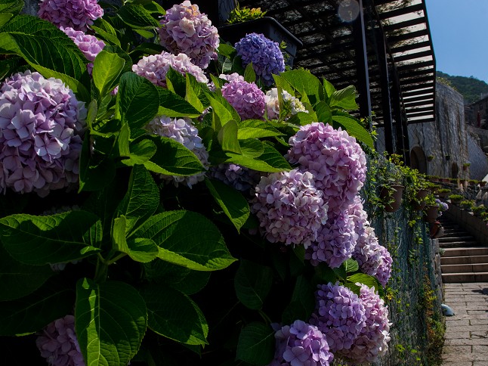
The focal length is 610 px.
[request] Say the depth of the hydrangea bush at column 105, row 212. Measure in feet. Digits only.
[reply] 4.4
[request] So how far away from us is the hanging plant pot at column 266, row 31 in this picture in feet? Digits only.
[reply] 8.3
